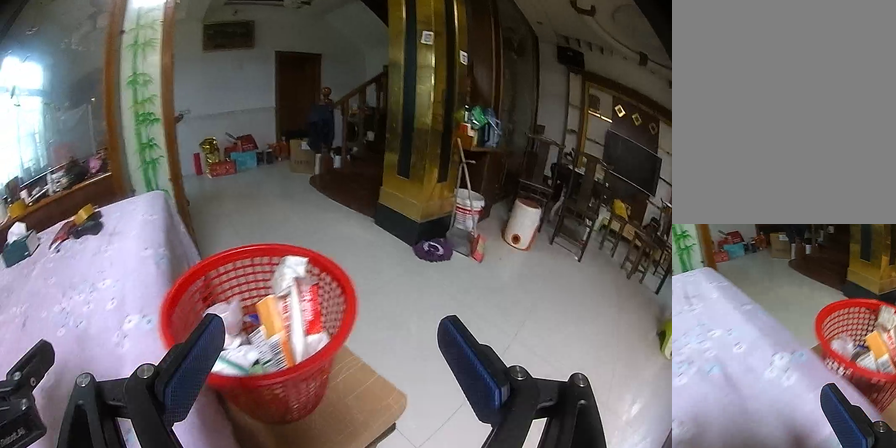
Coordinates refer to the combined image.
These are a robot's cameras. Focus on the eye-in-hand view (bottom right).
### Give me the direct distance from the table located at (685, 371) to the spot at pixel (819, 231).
Roughly 344.4 centimeters

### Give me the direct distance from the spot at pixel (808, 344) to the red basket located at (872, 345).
Roughly 122.1 centimeters

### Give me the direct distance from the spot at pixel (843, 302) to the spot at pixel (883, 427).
Roughly 31.4 centimeters

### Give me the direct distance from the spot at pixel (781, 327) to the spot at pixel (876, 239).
Roughly 170.5 centimeters

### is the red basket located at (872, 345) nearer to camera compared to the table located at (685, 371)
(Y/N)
N

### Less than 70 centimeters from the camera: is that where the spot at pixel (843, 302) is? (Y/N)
Y

